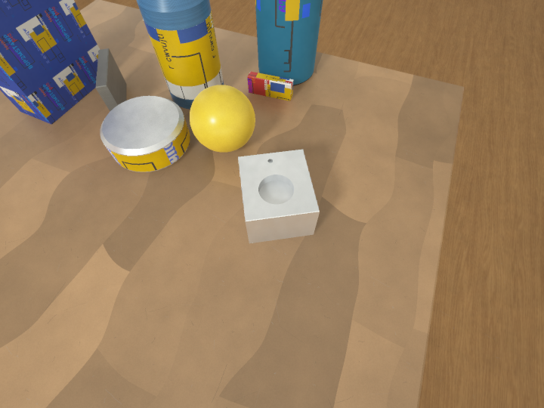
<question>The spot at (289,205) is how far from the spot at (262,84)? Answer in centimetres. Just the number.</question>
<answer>19.1</answer>
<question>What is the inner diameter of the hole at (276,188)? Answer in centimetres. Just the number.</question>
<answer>3.0</answer>
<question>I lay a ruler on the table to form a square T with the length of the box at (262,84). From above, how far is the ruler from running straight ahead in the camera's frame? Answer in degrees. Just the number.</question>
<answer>17</answer>
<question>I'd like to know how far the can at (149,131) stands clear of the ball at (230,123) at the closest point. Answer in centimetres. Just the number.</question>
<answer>0.8</answer>
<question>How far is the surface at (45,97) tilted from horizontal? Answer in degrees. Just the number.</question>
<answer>90</answer>
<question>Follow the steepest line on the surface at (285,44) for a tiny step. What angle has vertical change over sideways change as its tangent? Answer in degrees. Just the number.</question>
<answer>90</answer>
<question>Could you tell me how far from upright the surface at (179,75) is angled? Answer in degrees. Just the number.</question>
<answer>0</answer>
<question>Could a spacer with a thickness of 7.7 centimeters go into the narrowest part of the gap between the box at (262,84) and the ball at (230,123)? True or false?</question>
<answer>False.</answer>
